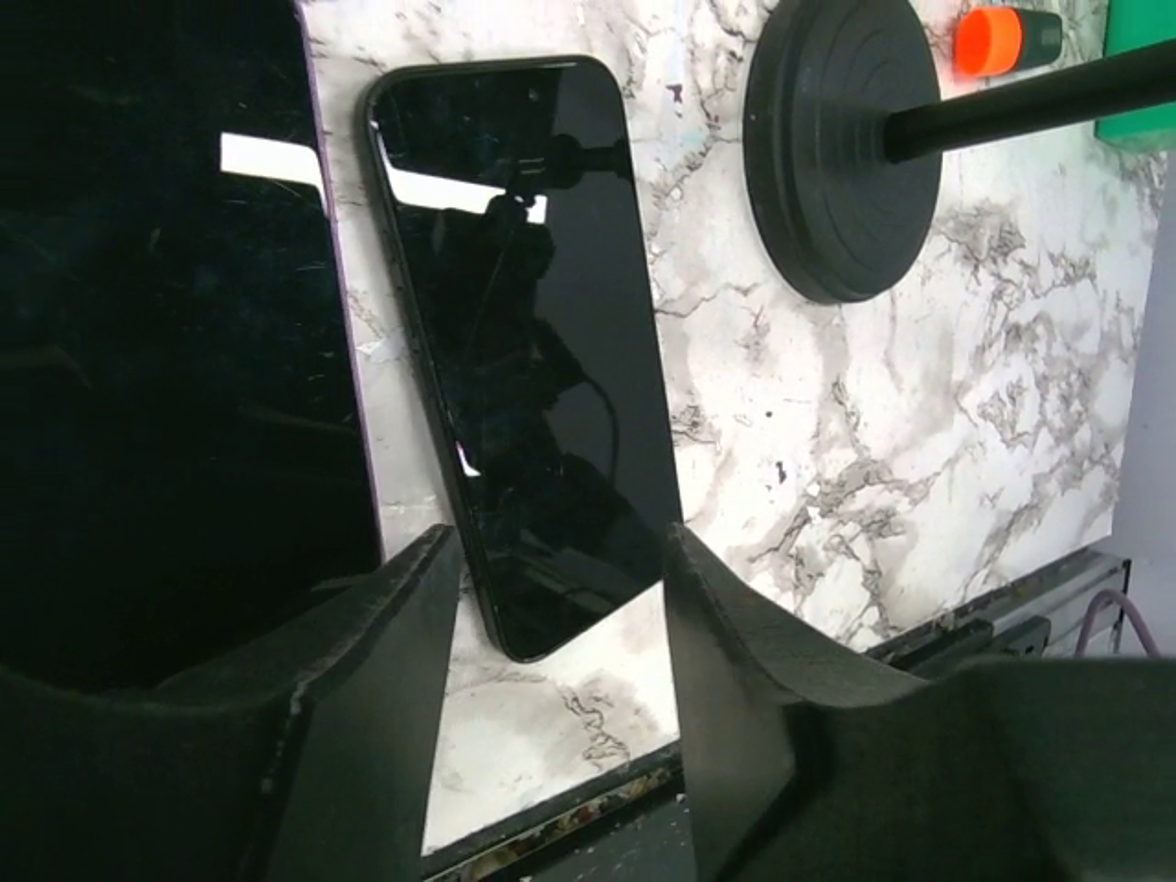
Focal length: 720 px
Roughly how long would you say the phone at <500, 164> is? 14.7 cm.
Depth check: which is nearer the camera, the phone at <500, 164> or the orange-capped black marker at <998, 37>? The phone.
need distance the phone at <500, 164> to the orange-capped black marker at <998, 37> 26.7 cm.
